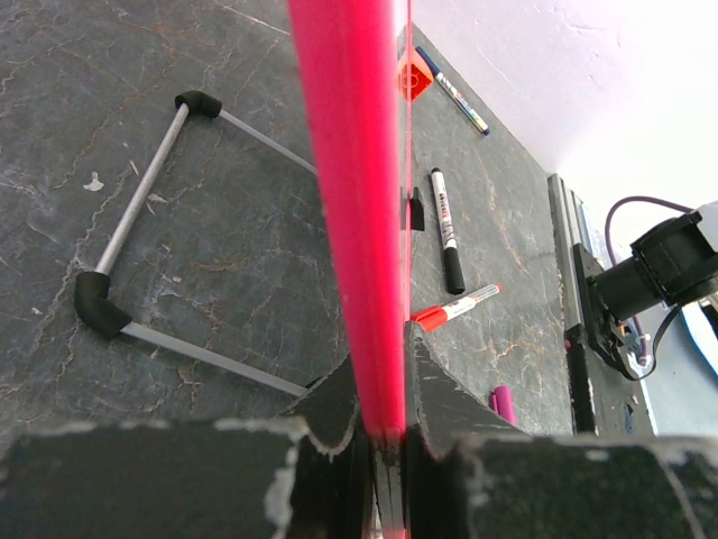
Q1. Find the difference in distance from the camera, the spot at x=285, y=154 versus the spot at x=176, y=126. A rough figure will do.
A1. The spot at x=285, y=154 is farther by 2 in.

